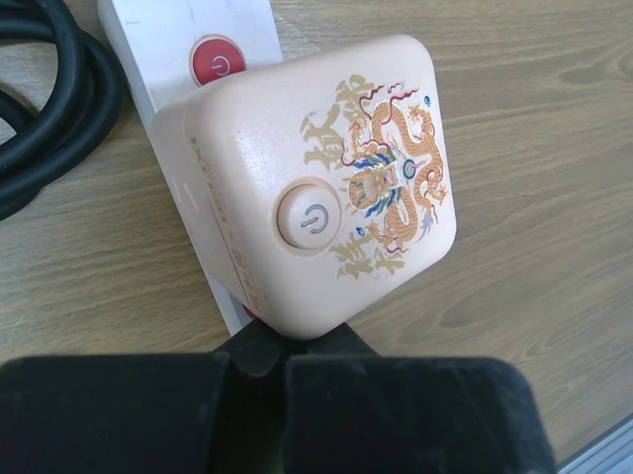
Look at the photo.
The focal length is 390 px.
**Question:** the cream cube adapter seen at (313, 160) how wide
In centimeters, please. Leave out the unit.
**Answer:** 6.4

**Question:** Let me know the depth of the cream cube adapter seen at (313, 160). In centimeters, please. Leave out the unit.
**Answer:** 8.1

